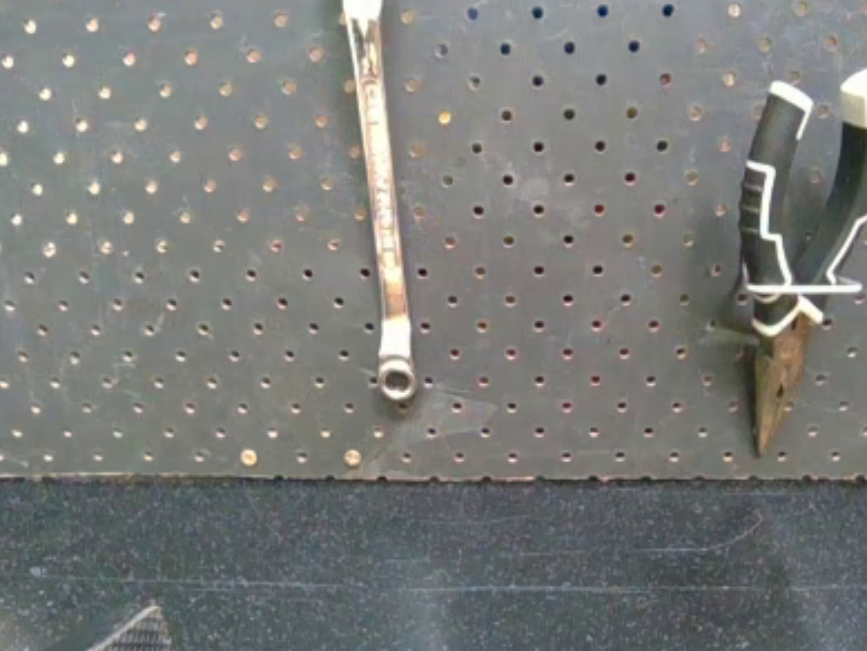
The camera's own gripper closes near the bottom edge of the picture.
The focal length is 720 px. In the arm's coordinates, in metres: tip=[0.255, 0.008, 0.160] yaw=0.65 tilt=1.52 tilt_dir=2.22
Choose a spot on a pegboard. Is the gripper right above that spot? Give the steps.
Pegboard: pixel (141, 308)
Going straight down, the gripper lands: below the picture
Error right in the picture ~ -0.186 m
Error up in the picture ~ 0.231 m
Picture right, in the arm's axes = (cos(yaw), sin(yaw)) = (cos(0.65), sin(0.65)) = (0.796, 0.605)
Picture up, in the arm's axes = (-sin(yaw), cos(yaw)) = (-0.605, 0.796)
Move = error right * picture right + error up * picture up = -0.186 * (0.796, 0.605) + 0.231 * (-0.605, 0.796) = (-0.288, 0.071) m
New position = tip + move = (0.255, 0.008) + (-0.288, 0.071) = (-0.033, 0.079) m
Distance to move = sqrt((-0.288)**2 + 0.071**2) = 0.297 m
Lined up (within 0.02 m)? 0.297 >= 0.02, so no
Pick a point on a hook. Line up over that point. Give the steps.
Hook: pixel (803, 304)
Going straight down, the gripper lands: below the picture
Error right in the picture ~ 0.108 m
Error up in the picture ~ 0.212 m
Picture right, in the arm's axes = (cos(yaw), sin(yaw)) = (cos(0.65), sin(0.65)) = (0.796, 0.605)
Picture up, in the arm's axes = (-sin(yaw), cos(yaw)) = (-0.605, 0.796)
Move = error right * picture right + error up * picture up = 0.108 * (0.796, 0.605) + 0.212 * (-0.605, 0.796) = (-0.042, 0.234) m
New position = tip + move = (0.255, 0.008) + (-0.042, 0.234) = (0.213, 0.242) m
Distance to move = sqrt((-0.042)**2 + 0.234**2) = 0.238 m
Lined up before the move (within 0.02 m)? 0.238 >= 0.02, so no
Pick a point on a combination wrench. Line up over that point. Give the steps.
Combination wrench: pixel (377, 186)
Going straight down, the gripper lands: below the picture
Error right in the picture ~ -0.069 m
Error up in the picture ~ 0.236 m
Picture right, in the arm's axes = (cos(yaw), sin(yaw)) = (cos(0.65), sin(0.65)) = (0.796, 0.605)
Picture up, in the arm's axes = (-sin(yaw), cos(yaw)) = (-0.605, 0.796)
Move = error right * picture right + error up * picture up = -0.069 * (0.796, 0.605) + 0.236 * (-0.605, 0.796) = (-0.198, 0.146) m
New position = tip + move = (0.255, 0.008) + (-0.198, 0.146) = (0.057, 0.154) m
Distance to move = sqrt((-0.198)**2 + 0.146**2) = 0.246 m
Lined up before the move (within 0.02 m)? 0.246 >= 0.02, so no
